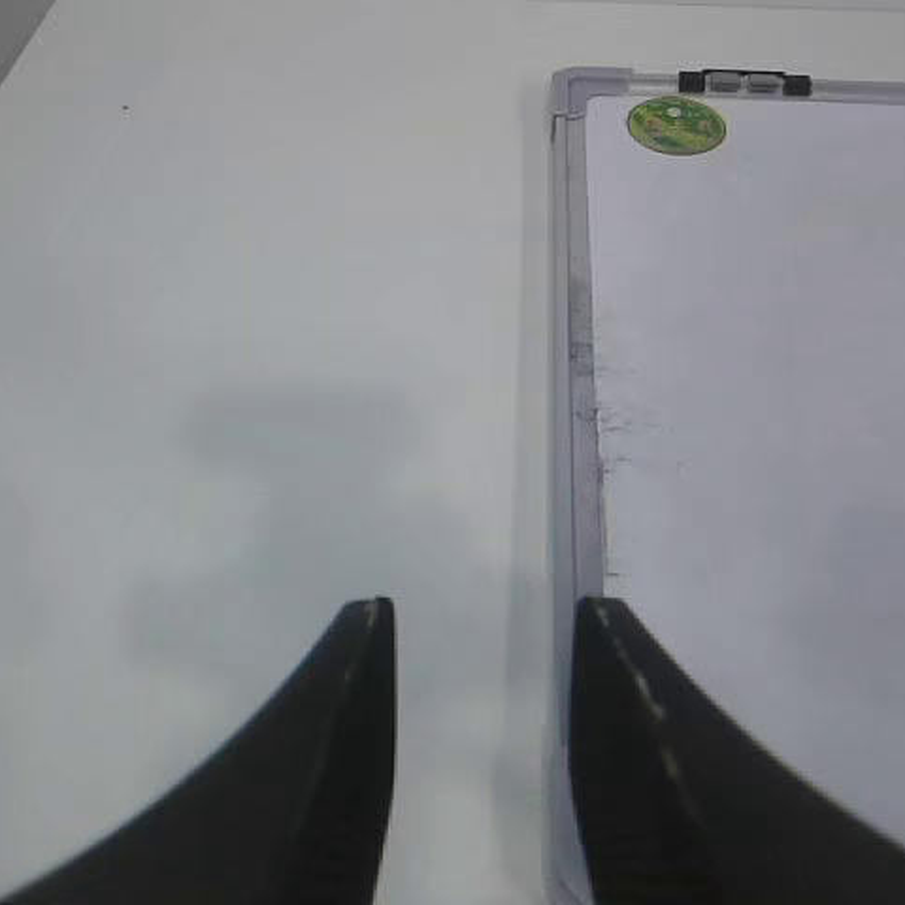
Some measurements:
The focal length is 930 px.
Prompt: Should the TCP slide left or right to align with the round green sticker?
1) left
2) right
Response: 2

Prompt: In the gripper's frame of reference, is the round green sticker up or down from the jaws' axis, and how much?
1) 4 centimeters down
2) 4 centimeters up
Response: 2

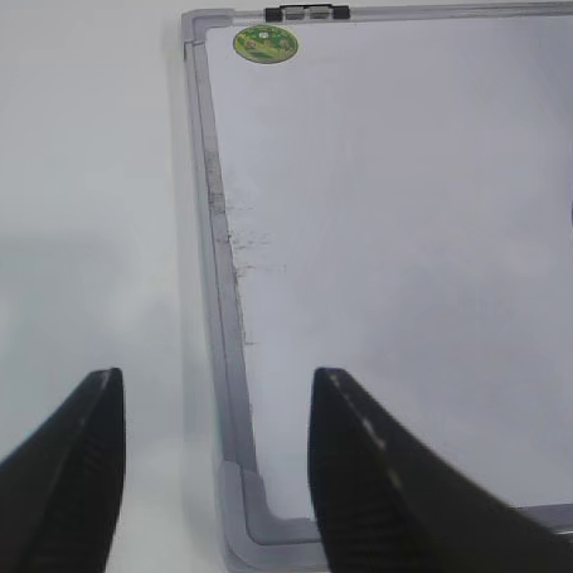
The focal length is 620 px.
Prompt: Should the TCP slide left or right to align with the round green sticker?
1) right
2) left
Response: 1

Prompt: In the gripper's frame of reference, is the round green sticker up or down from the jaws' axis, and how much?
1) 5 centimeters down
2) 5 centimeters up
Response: 2

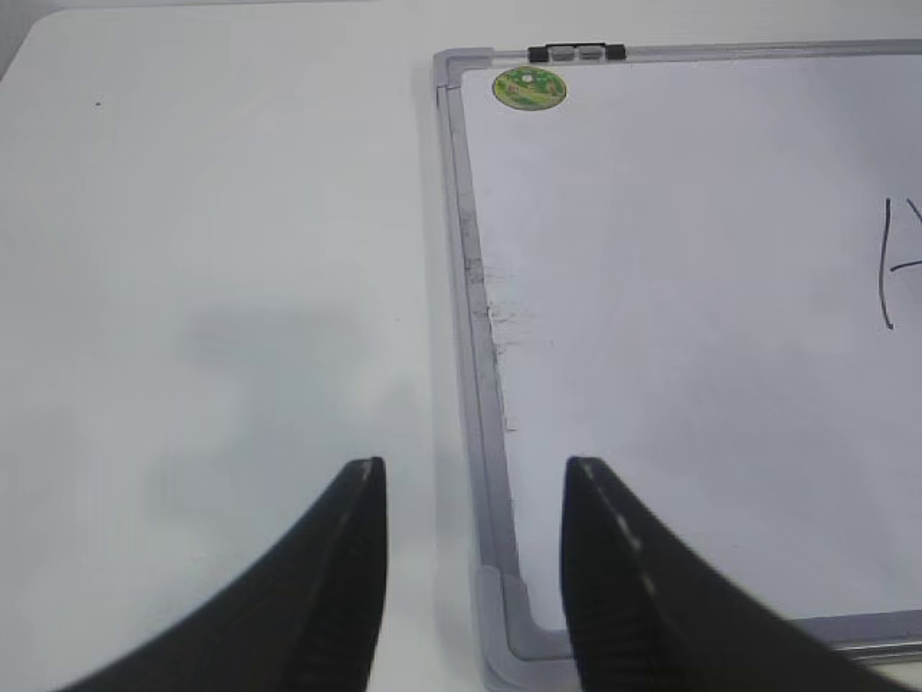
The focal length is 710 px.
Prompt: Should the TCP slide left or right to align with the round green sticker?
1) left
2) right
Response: 2

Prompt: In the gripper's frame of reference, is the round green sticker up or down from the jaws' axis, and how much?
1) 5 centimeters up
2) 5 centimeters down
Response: 1

